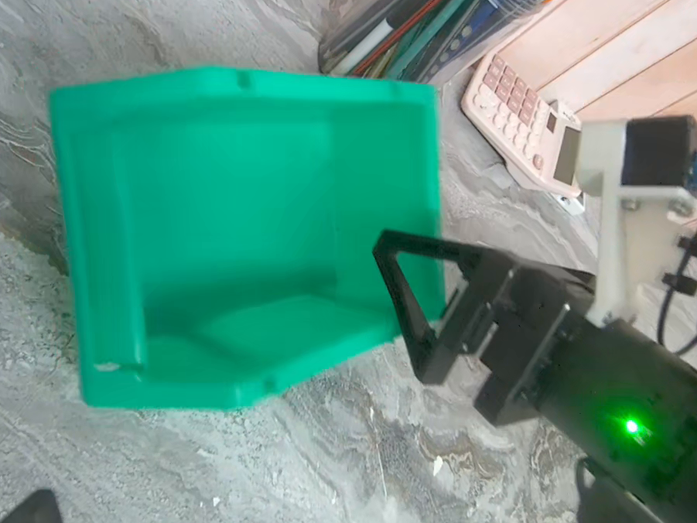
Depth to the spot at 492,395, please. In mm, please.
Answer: 220 millimetres
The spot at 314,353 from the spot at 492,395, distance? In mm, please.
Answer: 74 millimetres
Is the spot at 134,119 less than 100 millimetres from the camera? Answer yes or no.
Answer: no
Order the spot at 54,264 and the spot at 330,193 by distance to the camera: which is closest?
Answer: the spot at 54,264
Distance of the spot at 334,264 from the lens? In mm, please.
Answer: 321 millimetres
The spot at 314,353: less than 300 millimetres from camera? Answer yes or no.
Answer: yes
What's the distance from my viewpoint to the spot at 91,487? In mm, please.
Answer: 228 millimetres
